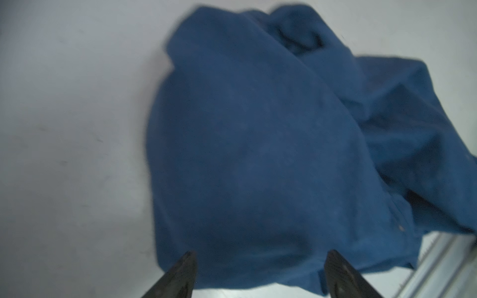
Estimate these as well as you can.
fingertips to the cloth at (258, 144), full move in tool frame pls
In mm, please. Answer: right 7 millimetres; up 45 millimetres; forward 39 millimetres
